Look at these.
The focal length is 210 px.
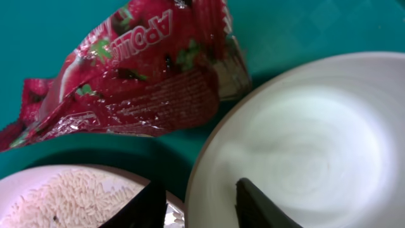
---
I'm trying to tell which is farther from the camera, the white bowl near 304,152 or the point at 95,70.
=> The white bowl near 304,152.
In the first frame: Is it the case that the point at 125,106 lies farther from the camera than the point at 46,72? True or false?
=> False.
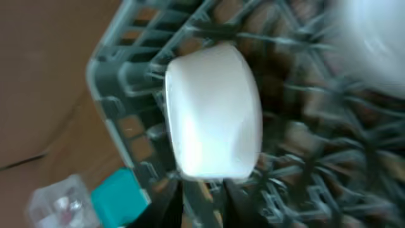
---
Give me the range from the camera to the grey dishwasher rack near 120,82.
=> 28.5 cm.
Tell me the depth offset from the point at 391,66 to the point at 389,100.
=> 6.1 cm.
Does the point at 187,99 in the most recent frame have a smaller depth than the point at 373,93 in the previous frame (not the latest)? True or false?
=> False.
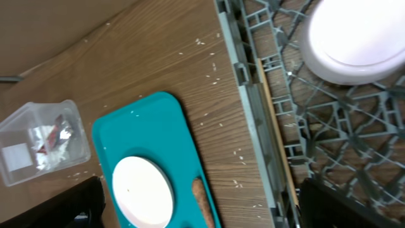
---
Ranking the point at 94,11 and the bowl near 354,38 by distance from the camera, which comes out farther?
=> The point at 94,11.
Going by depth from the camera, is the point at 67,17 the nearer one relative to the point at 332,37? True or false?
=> False.
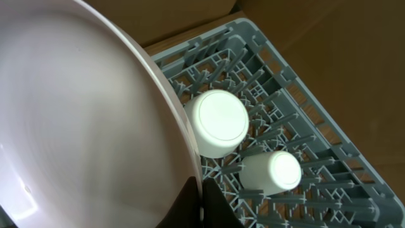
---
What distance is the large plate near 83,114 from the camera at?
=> 13.1 cm.
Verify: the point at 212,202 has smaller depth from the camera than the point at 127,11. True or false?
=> True.
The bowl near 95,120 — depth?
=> 13.1 cm.
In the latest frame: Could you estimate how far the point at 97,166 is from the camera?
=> 14.0 cm.
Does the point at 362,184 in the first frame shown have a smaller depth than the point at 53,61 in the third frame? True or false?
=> True.
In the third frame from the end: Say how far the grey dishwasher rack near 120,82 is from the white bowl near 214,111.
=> 18.5 cm.
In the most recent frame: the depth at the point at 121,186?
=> 13.5 cm.
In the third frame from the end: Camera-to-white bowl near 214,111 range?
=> 15.2 cm.
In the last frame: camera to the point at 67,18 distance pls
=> 10.5 cm.
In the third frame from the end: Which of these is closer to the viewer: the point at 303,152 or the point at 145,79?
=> The point at 303,152.
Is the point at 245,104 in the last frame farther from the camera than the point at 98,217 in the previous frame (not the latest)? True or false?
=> True.
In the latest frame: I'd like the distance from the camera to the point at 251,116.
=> 44.1 cm.
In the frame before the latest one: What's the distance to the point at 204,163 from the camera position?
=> 41.5 cm.
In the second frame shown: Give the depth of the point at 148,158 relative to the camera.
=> 26.3 cm.
